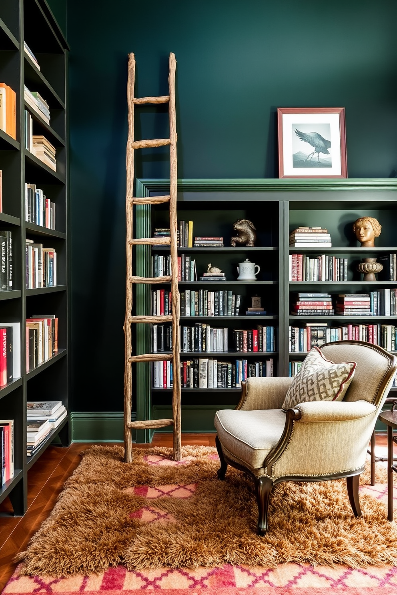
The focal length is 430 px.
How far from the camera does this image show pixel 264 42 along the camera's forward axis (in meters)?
3.41

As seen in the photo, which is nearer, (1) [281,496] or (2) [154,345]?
(1) [281,496]

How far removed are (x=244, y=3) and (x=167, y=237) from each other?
80.0 inches

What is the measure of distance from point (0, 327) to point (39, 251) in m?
0.70

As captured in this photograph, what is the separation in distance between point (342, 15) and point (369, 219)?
166cm

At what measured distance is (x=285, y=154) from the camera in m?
3.39

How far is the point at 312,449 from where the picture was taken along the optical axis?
79.9 inches

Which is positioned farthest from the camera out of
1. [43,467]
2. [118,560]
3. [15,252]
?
[43,467]

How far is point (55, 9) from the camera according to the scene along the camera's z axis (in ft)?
10.1

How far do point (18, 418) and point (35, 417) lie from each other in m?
0.66

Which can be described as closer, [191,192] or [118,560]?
[118,560]

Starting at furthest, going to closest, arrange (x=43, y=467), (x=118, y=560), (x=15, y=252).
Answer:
(x=43, y=467)
(x=15, y=252)
(x=118, y=560)

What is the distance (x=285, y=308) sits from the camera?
3.25 meters

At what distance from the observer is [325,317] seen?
3312mm

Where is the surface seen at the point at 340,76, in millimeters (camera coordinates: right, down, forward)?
(1148, -1781, 3438)

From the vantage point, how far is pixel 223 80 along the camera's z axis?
134 inches

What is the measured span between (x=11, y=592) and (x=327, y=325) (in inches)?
107

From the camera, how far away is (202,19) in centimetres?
338

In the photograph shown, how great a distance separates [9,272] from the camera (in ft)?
6.97

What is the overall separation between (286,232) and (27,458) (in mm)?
2283

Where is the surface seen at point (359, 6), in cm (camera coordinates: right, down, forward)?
(130, -234, 343)

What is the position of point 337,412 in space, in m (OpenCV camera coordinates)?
(0.65, 0.54, 2.01)
